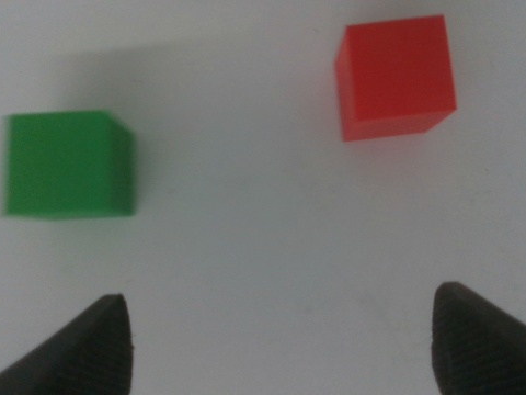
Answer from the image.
Q1. I want to know how far the green cube is from the camera. Measure in mm. No need to be exact.
A1. 241 mm.

Q2. Sideways, where's the green cube compared to the fingertips, in mm? No need to be exact.
A2. Left by 102 mm.

